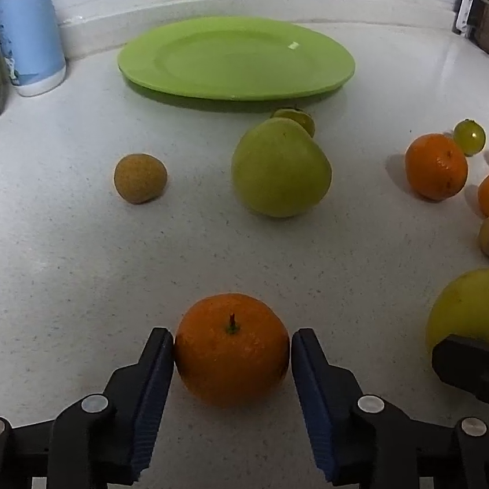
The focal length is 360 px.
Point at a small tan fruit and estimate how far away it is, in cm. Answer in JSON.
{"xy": [141, 176], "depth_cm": 17.8}
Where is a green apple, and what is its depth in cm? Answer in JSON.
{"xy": [279, 168], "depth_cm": 15.5}
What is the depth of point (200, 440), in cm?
11.8
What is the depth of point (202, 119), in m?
0.248
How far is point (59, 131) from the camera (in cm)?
24.4
